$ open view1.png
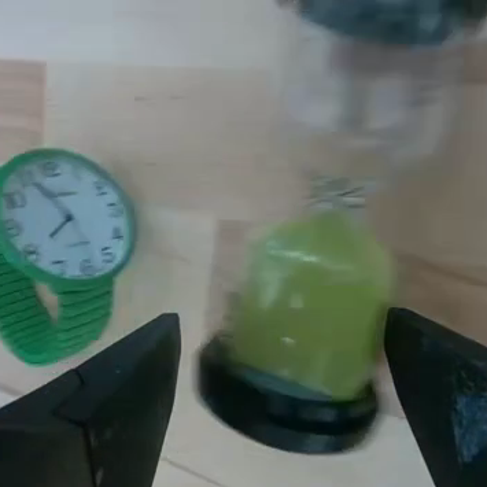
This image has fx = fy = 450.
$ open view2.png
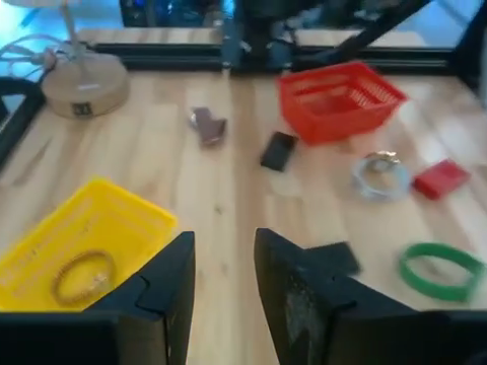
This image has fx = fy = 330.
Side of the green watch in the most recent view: right.
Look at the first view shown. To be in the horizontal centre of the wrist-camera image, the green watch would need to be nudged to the right.
